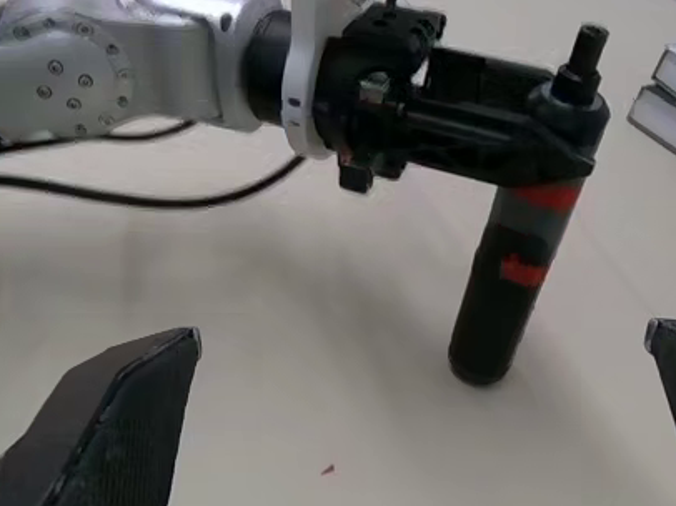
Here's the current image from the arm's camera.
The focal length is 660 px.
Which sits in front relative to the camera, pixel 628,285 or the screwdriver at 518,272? the screwdriver at 518,272
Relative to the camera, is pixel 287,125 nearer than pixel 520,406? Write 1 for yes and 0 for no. 1
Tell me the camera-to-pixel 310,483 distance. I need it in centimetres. 27.3 centimeters
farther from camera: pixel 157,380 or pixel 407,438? pixel 407,438
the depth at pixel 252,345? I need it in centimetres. 32.3 centimeters
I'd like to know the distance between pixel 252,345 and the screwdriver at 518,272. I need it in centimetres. 13.4 centimeters
